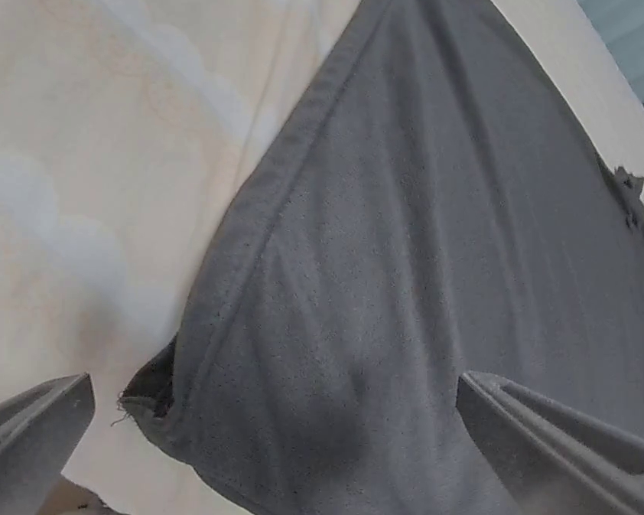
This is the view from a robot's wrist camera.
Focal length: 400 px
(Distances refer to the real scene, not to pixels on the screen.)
distance from point (301, 387) to point (608, 83) is roughly 100.5 cm
As far as I can tell, point (581, 389) is 26.6 cm from the camera.
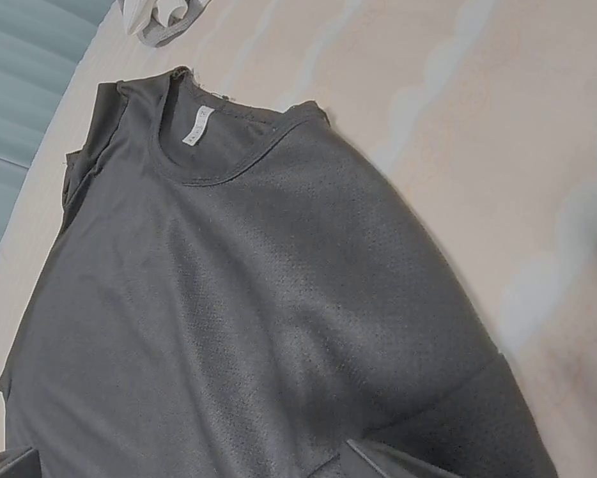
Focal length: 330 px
distance from point (468, 396) to point (94, 427) is roughly 24.6 cm
As far as I can tell, point (367, 10) is 17.5 cm from the camera.
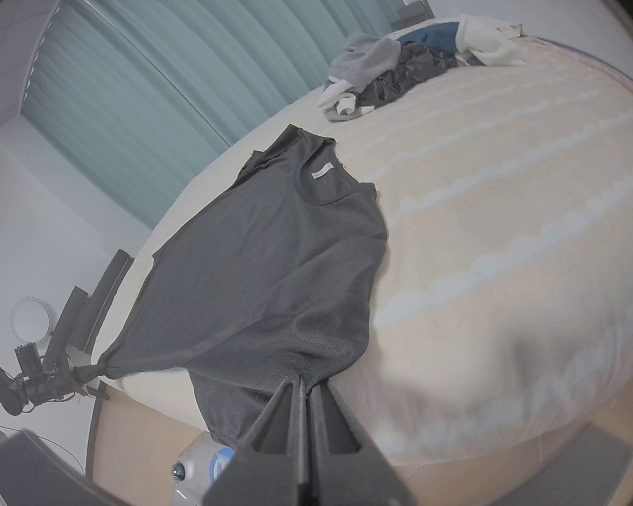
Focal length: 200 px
distance from point (271, 250) to point (410, 143) is roughly 20.9 cm
As far as I can tell, point (271, 250) is 20.9 cm from the camera.
